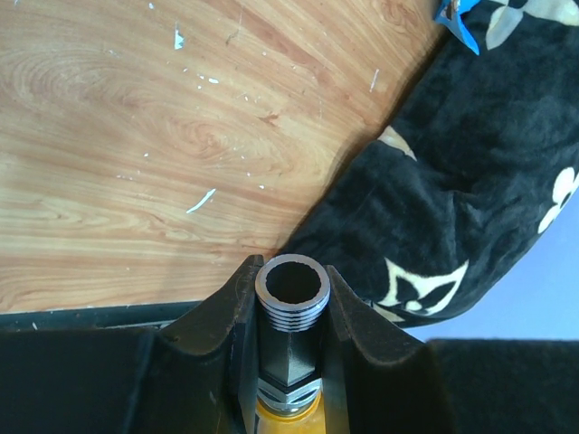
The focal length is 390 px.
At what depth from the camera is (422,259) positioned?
17.15 inches

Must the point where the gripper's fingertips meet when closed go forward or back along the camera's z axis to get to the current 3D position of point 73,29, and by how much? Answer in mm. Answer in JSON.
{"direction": "forward", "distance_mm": 82}

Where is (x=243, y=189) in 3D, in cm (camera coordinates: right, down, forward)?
(-4.5, -2.7, 38.9)

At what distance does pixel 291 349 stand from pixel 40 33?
0.747ft

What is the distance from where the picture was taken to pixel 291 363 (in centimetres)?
12.0

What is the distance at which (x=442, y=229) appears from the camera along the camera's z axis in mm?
436

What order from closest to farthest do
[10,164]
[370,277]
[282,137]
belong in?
1. [10,164]
2. [282,137]
3. [370,277]

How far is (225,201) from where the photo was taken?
14.90 inches

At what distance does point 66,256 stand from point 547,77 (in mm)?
521

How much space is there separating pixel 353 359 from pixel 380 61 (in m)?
0.441

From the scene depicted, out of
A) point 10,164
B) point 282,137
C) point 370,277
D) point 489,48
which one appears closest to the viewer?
point 10,164

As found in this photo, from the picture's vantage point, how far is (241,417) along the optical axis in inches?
3.39

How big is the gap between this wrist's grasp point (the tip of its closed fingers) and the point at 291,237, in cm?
32.8

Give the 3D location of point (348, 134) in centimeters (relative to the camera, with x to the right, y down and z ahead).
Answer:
(7.1, -9.9, 46.8)

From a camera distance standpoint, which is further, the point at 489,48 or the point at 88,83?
the point at 489,48

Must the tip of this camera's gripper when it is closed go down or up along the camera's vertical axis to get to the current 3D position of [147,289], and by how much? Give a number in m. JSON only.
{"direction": "down", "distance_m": 0.047}

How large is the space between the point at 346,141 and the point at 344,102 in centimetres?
5.1

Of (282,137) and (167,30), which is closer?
(167,30)

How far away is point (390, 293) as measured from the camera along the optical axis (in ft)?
1.446

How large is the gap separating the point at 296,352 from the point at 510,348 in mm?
90

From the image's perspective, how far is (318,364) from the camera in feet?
0.414

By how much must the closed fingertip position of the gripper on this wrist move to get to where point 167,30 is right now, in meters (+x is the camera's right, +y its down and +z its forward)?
(-0.085, -0.148, 0.120)

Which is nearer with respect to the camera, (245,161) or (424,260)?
(245,161)

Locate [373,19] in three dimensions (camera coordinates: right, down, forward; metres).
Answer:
(0.087, -0.206, 0.406)

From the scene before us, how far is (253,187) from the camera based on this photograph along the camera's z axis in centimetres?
39.7

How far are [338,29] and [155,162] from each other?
21.9 cm

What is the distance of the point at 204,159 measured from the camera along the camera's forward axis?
339 mm
